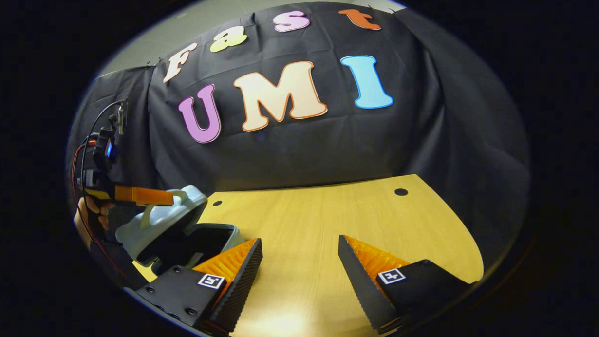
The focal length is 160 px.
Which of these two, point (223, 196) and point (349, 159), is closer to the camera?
point (349, 159)

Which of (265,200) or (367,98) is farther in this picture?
(265,200)

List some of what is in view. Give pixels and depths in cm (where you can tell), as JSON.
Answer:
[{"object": "light wooden counter", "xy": [327, 223], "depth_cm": 45.1}, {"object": "small pale-blue hard-shell suitcase", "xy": [181, 223]}]

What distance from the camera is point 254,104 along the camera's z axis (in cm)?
57.9

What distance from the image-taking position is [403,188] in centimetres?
52.9

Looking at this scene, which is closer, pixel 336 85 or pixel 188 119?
pixel 336 85

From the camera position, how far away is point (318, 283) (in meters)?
0.248

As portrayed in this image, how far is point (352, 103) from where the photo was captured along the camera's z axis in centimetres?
54.5

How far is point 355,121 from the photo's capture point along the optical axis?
57.0 cm

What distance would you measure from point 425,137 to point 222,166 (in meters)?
1.019

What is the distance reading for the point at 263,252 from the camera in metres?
0.366

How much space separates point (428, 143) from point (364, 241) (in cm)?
63.3

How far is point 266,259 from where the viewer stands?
1.118ft

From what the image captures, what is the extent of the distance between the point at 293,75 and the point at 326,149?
0.386 m

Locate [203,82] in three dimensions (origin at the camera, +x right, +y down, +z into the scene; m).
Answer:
(-0.467, -0.487, 0.537)

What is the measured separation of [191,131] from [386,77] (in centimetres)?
96.1

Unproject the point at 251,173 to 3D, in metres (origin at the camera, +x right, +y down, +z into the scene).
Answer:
(-0.226, 0.024, 0.703)

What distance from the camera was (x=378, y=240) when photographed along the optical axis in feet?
1.091
